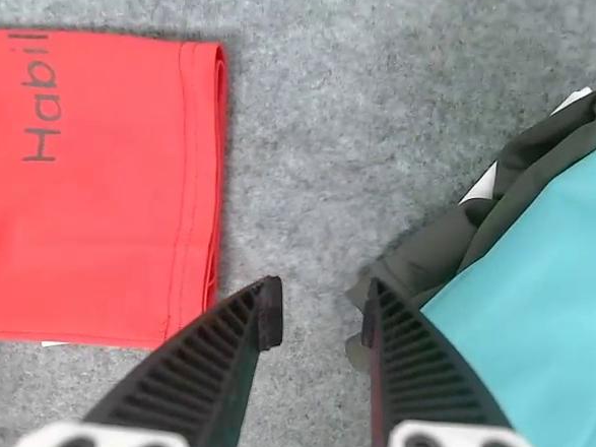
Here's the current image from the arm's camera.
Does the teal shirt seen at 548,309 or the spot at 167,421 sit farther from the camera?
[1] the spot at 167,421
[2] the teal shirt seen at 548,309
2

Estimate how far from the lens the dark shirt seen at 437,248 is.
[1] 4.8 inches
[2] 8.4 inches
2

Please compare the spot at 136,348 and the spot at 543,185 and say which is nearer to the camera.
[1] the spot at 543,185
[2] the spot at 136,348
1

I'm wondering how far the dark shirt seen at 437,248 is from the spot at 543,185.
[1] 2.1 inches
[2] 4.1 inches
1

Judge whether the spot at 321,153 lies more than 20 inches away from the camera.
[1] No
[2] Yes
1

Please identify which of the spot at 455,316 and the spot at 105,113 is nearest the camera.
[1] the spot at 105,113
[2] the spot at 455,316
2

